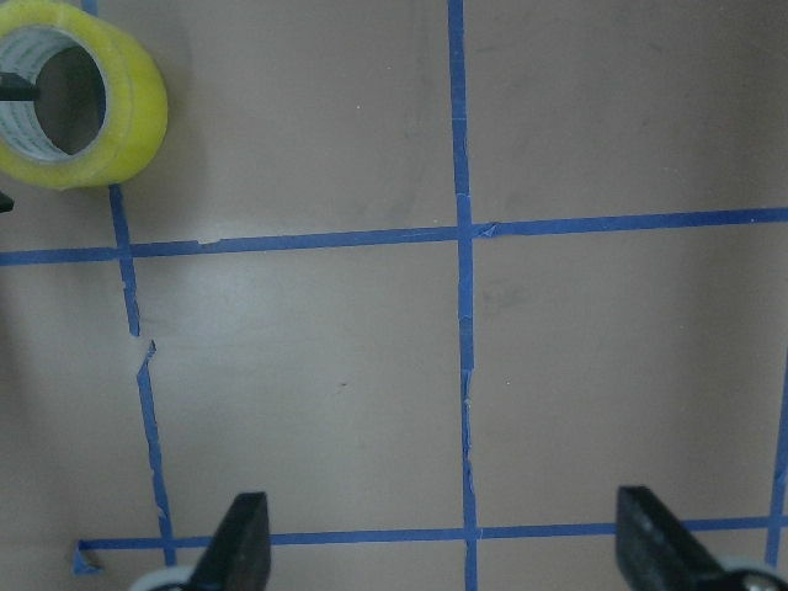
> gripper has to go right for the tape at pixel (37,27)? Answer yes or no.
No
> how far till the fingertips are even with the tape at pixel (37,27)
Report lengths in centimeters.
That'd be 20.0 centimeters.
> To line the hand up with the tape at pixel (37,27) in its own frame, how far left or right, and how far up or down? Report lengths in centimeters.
Move the gripper 23.0 centimeters left and 20.0 centimeters up.
